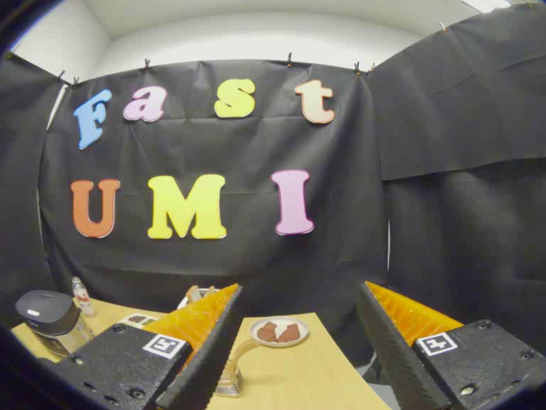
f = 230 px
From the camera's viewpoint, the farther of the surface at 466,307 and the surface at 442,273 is the surface at 442,273.
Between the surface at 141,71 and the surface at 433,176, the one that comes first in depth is the surface at 433,176.
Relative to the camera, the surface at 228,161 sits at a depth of 989 mm.
